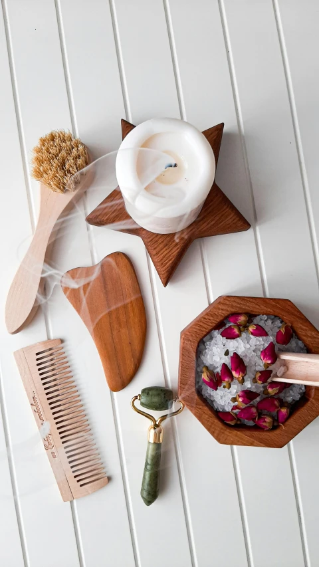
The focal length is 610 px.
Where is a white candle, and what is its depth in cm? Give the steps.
Location: (171, 177)
Opposite edges: (161, 232), (169, 118)
Apparent size = √((169 - 161)² + (232 - 118)²) = 114 px
Physical size ≈ 7.6 cm
Depth = focal length × physical size / apparent size = 610 × 7.6 / 114 = 40.7 cm
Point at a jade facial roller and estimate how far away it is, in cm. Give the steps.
Location: (155, 435)
Opposite edges: (149, 504), (157, 386)
Apparent size = √((157 - 149)² + (504 - 386)²) = 118 px
Physical size ≈ 10.1 cm
Depth = focal length × physical size / apparent size = 610 × 10.1 / 118 = 52.2 cm
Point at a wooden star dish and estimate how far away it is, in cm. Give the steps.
Location: (182, 239)
Opposite edges: (89, 223), (232, 205)
Apparent size = √((232 - 89)² + (223 - 205)²) = 144 px
Physical size ≈ 12.1 cm
Depth = focal length × physical size / apparent size = 610 × 12.1 / 144 = 51.3 cm
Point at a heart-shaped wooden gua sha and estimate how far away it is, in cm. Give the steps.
Location: (110, 314)
Opposite edges: (97, 264), (127, 383)
Apparent size = √((127 - 97)² + (383 - 264)²) = 123 px
Physical size ≈ 10.0 cm
Depth = focal length × physical size / apparent size = 610 × 10.0 / 123 = 49.6 cm
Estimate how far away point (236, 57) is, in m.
0.555
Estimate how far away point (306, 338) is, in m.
0.497
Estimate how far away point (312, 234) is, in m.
0.554
